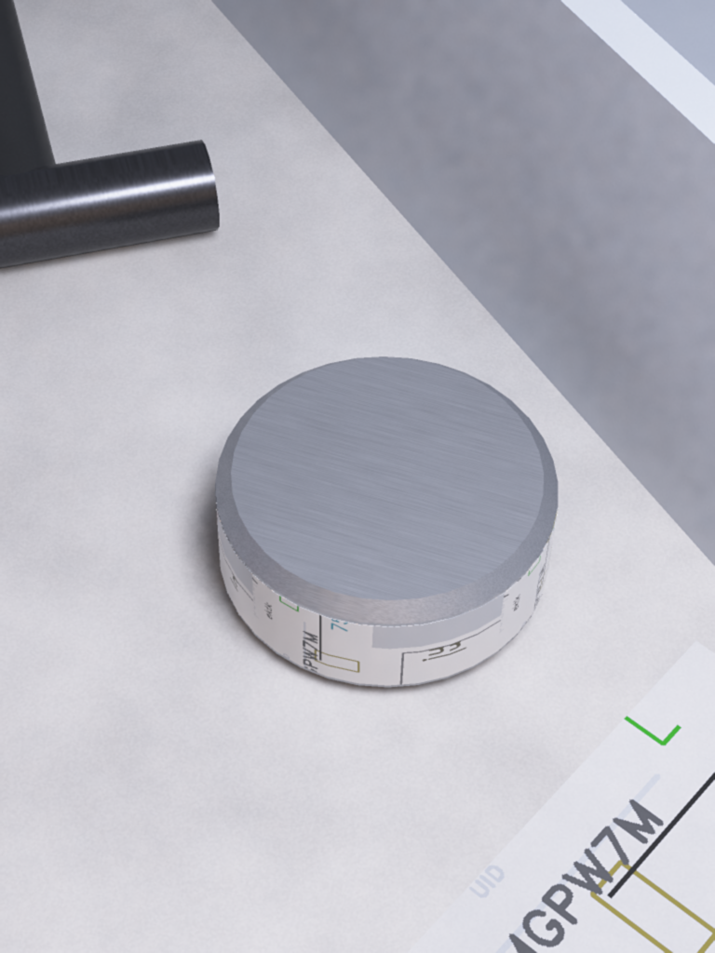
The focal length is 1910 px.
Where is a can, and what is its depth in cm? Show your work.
Position in the image: (385, 520)
Edges: (218, 522), (555, 522)
Size in pixels = 555 − 218 = 337 px
True size ≈ 8.2 cm
Depth = focal length × true size ÷ size in pixels = 1910 × 8.2 ÷ 337 = 46.5 cm
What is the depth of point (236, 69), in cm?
62.0
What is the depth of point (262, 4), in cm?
60.7
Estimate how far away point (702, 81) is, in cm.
43.4
